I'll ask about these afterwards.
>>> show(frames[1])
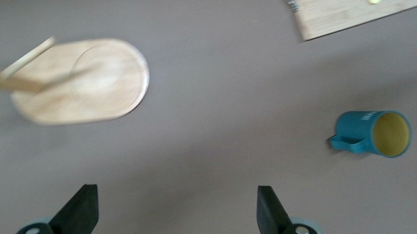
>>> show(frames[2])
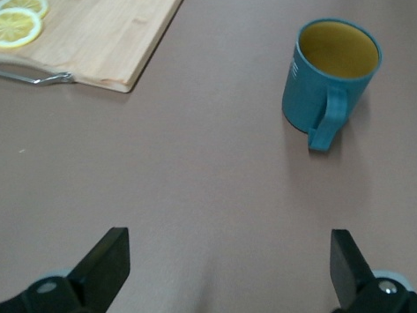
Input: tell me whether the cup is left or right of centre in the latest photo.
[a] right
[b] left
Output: [a]
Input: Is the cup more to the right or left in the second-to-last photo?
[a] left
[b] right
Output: [b]
